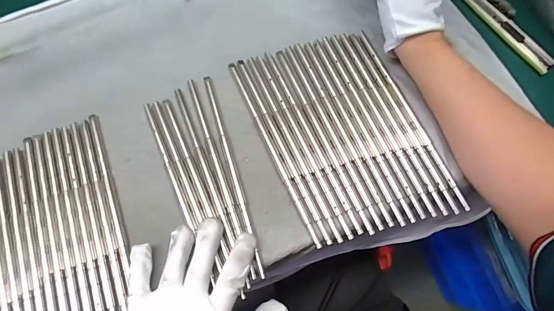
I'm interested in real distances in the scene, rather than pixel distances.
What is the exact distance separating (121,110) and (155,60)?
7.0 centimetres

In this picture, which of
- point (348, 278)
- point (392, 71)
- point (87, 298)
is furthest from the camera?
point (348, 278)

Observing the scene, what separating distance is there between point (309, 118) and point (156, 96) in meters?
0.167

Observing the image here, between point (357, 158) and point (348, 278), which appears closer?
point (357, 158)

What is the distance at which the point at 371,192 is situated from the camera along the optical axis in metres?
0.306

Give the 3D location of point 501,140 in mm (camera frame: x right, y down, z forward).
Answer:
(192, -13, 280)

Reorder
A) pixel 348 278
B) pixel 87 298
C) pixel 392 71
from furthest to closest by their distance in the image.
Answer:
pixel 348 278 → pixel 392 71 → pixel 87 298

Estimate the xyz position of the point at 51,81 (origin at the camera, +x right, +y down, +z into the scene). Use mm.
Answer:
(-254, -84, 368)

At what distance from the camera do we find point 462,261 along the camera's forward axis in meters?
0.771

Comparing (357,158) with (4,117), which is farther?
(4,117)

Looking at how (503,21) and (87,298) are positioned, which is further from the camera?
(503,21)

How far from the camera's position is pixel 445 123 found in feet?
1.019

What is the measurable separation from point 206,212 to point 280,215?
71 millimetres

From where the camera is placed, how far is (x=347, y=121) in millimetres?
329

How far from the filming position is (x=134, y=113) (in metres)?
0.349

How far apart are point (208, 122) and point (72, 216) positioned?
159 mm

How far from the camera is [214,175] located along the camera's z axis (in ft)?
1.054

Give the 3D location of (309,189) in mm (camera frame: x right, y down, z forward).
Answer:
(31, 32, 311)

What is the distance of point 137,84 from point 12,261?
209mm

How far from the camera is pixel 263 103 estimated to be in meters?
0.341

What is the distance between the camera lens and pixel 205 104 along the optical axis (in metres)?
0.345

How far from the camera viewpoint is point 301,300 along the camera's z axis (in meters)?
0.487

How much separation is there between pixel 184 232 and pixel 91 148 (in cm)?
14.1
